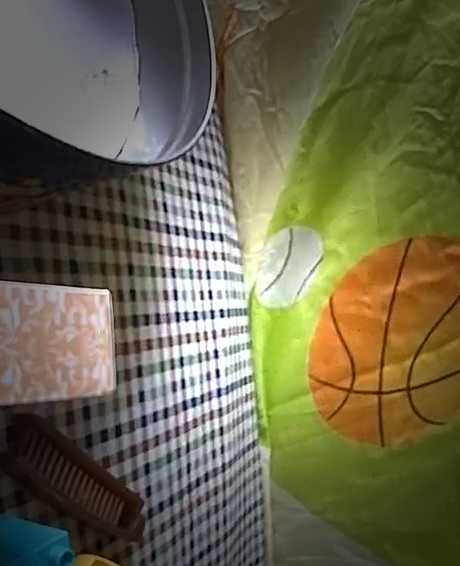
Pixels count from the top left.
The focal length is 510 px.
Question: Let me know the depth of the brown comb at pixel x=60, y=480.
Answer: 18.3 cm.

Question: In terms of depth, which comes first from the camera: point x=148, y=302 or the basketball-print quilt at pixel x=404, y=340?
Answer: Point x=148, y=302.

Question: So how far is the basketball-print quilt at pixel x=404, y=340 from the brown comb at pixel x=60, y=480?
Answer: 26.5 cm.

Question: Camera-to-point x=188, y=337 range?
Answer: 32.1 cm.

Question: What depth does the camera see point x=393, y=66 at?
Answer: 34.1 cm.

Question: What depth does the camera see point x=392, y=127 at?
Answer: 34.7 cm.

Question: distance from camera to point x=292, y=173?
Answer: 39.8 cm.

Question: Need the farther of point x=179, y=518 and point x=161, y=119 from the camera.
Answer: Point x=179, y=518.

